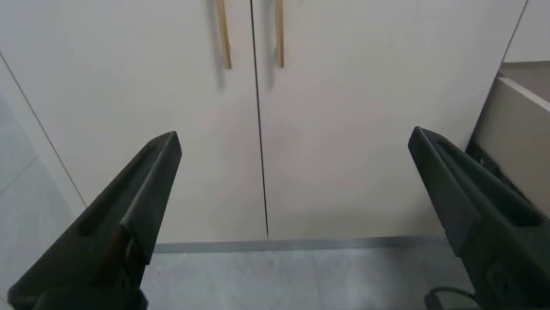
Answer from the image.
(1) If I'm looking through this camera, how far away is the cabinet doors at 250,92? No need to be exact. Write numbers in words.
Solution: Five hundred thirty-nine millimetres.
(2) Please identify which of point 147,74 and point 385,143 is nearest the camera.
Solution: Point 147,74.
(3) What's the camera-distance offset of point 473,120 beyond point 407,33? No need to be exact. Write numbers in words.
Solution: One hundred two millimetres.
